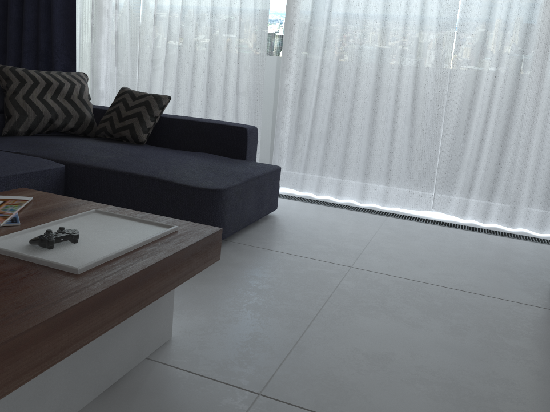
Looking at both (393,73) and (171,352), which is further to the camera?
(393,73)

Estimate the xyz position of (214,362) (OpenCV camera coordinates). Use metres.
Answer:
(-0.17, 0.44, 1.47)

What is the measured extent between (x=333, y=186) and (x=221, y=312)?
6.51ft

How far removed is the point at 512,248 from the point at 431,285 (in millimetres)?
908

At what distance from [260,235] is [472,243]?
1188mm

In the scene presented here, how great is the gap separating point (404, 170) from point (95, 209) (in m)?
2.30

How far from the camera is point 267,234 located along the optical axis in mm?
2662

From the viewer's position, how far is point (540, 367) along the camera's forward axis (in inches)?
62.8

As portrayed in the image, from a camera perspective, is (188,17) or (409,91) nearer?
(409,91)

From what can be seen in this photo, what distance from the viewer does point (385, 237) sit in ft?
9.22

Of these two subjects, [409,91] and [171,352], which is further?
[409,91]

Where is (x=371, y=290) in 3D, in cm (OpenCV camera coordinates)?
(39, 34, 207)

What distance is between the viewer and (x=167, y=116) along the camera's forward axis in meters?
3.28

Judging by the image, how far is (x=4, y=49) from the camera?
444 centimetres

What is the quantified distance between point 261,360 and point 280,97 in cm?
255

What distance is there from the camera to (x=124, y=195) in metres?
2.46

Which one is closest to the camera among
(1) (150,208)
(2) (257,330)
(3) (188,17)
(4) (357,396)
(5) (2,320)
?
(5) (2,320)

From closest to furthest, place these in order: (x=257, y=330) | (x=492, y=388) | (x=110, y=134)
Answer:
1. (x=492, y=388)
2. (x=257, y=330)
3. (x=110, y=134)

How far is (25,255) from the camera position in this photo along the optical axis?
117 centimetres

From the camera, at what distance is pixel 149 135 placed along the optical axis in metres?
3.18

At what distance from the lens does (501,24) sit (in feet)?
9.81

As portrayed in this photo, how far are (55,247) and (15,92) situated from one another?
90.5 inches

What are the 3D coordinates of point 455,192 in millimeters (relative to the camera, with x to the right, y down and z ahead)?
(1172, -92, 3270)
